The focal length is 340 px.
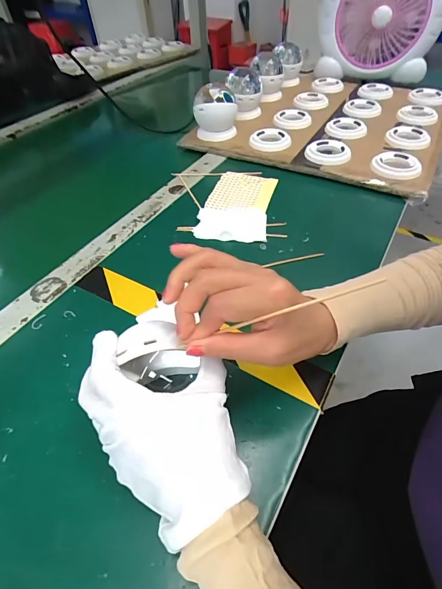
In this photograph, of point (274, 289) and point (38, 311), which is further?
point (38, 311)

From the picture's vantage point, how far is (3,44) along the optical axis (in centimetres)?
84.4

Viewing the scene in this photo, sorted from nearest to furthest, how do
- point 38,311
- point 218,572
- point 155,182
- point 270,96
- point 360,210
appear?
1. point 218,572
2. point 38,311
3. point 360,210
4. point 270,96
5. point 155,182

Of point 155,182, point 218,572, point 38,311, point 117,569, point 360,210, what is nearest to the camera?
point 218,572

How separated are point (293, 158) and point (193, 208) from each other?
214 millimetres

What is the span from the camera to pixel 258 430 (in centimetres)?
28.1

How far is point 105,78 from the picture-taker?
103.9 cm

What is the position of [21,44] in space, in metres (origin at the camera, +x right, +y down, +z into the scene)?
(-0.496, -0.624, 0.849)

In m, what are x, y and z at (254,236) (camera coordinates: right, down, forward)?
(0.043, -0.075, 0.444)

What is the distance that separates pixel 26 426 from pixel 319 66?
1030 mm

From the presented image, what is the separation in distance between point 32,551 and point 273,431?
18.8cm

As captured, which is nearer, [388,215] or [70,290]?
[70,290]

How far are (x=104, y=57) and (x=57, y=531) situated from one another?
1383 millimetres

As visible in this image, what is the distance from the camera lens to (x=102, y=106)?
34.40 inches

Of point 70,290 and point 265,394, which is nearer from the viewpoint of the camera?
point 265,394

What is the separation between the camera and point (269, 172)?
567mm

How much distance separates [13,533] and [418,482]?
34.0 centimetres

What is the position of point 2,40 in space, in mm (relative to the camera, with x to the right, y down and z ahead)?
(-536, -625, 838)

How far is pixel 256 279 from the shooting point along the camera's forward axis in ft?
0.732

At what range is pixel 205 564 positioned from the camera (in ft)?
0.609

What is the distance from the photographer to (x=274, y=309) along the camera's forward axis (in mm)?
215

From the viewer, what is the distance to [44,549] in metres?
0.232

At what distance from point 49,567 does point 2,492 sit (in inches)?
2.58
